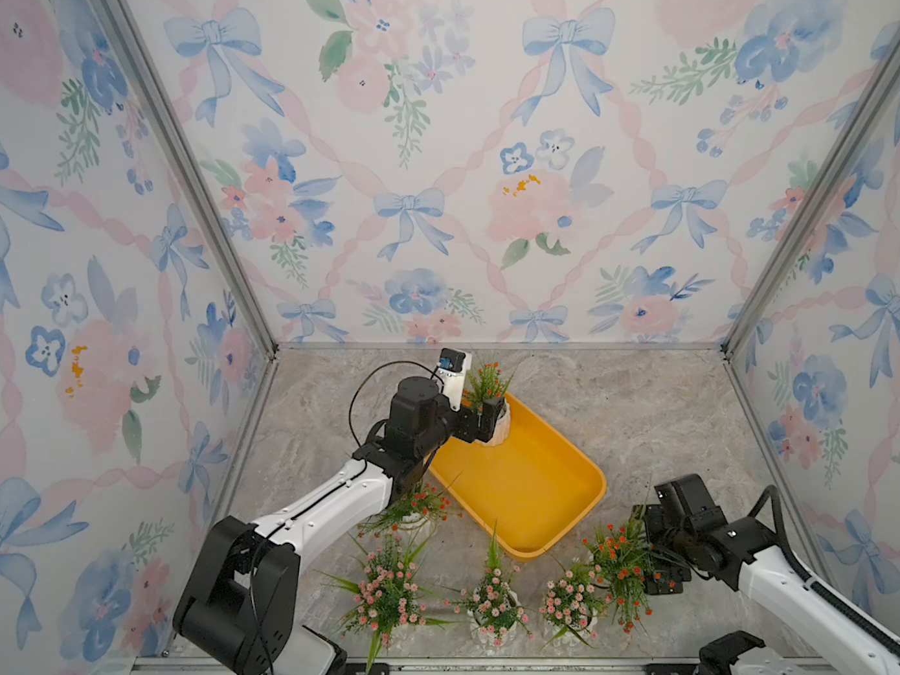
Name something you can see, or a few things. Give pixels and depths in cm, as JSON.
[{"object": "red flower pot", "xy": [412, 519], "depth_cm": 87.5}, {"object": "pink flower pot", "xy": [571, 606], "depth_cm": 70.0}, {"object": "pink flower pot", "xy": [495, 611], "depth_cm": 68.7}, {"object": "large pink flower pot", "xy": [388, 596], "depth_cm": 69.3}]
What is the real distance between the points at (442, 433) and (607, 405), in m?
0.530
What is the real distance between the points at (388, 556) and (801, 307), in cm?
96.8
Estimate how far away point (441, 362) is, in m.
0.709
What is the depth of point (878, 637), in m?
0.456
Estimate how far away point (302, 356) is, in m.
1.214
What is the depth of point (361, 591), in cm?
70.9
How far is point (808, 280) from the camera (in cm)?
99.4
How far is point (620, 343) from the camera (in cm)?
126.5
